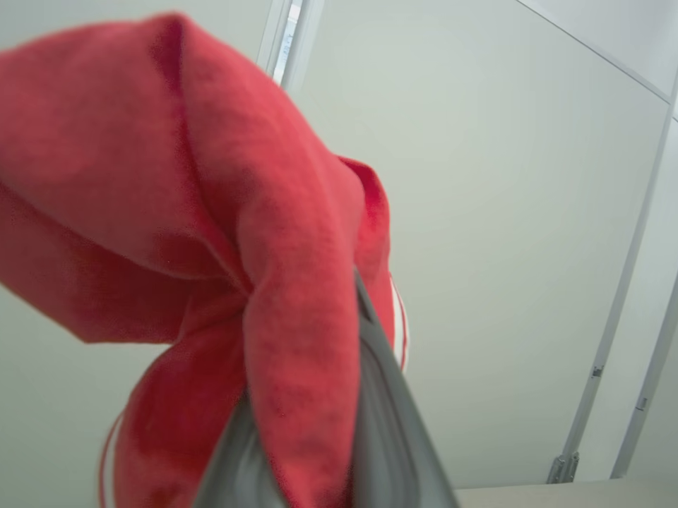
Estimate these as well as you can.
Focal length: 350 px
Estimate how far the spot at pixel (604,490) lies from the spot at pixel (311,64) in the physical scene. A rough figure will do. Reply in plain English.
0.88 metres

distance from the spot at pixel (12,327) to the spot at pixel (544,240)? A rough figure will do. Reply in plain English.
1.04 metres

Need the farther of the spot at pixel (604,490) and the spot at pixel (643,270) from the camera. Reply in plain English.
That's the spot at pixel (643,270).

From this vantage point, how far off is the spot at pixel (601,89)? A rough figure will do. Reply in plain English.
Roughly 0.83 metres.

